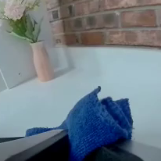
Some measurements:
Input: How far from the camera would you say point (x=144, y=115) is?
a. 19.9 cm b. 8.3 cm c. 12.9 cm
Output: a. 19.9 cm
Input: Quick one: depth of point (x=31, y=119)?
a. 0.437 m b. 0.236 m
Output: b. 0.236 m
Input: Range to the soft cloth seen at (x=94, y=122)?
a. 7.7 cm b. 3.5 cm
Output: a. 7.7 cm
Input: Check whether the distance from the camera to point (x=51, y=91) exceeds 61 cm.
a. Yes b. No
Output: b. No
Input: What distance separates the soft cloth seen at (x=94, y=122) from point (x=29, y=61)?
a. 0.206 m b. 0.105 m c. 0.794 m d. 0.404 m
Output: d. 0.404 m
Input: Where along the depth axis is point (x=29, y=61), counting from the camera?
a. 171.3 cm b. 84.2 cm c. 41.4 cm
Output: c. 41.4 cm
